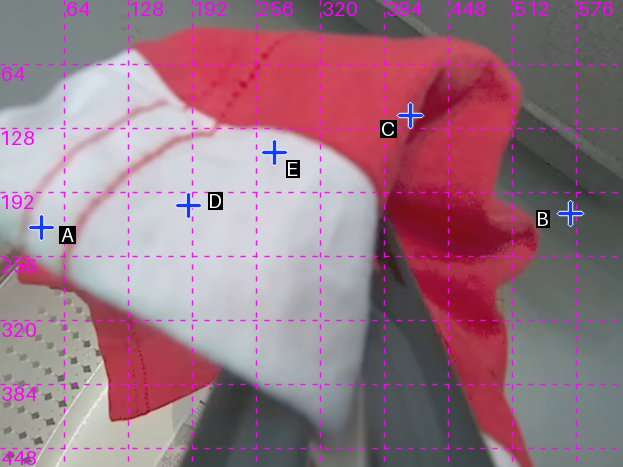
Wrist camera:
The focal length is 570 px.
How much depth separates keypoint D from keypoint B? The extra depth of keypoint B over keypoint D is 416 mm.
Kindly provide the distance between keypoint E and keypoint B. In the real scene, keypoint E and keypoint B are separated by 470 mm, point to point.
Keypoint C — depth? Measured from the camera, keypoint C is 85 mm away.
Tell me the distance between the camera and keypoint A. The camera is separated from keypoint A by 65 mm.
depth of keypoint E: The depth at keypoint E is 73 mm.
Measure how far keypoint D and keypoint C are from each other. The real-world distance between keypoint D and keypoint C is approximately 37 mm.
